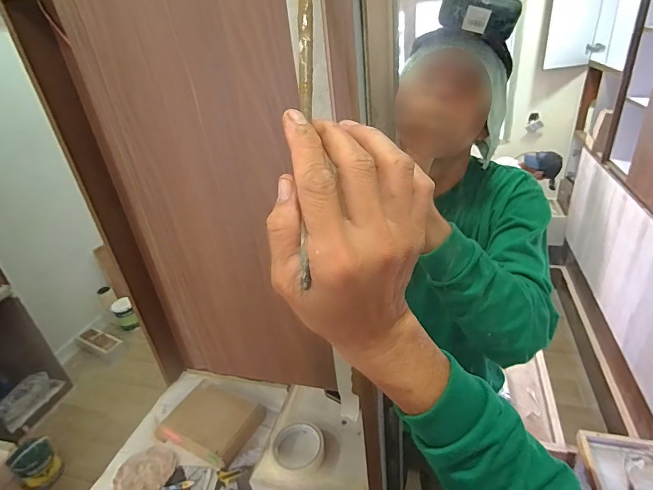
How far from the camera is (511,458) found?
0.870 feet

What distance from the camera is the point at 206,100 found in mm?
322

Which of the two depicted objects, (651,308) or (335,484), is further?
(651,308)

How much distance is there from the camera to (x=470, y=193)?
671mm

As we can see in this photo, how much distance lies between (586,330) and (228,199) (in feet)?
8.909

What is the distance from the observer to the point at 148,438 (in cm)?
132.7

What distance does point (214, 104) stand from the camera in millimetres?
321

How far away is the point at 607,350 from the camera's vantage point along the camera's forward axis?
6.983 ft

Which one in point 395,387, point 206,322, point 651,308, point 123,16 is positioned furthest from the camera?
point 651,308

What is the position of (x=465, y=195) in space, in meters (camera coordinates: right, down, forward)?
(0.246, -0.088, 0.676)

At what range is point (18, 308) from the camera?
233.8 cm

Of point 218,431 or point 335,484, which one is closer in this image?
point 335,484

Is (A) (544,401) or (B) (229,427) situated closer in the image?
(B) (229,427)

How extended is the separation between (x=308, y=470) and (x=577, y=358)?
2381 mm

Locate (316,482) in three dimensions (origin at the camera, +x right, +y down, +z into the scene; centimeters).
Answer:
(-1.6, 38.2, 61.8)

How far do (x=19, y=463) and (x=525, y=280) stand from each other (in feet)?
8.735

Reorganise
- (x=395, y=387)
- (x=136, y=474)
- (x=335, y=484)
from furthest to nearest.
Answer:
(x=136, y=474) → (x=335, y=484) → (x=395, y=387)

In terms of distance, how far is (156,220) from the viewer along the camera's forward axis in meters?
0.402

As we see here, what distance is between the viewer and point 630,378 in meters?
1.900

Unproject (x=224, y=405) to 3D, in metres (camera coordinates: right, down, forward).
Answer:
(-0.349, 0.551, 1.329)

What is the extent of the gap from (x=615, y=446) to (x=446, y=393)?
1.634 m

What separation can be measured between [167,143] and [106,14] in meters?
0.105

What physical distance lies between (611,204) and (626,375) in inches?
36.12
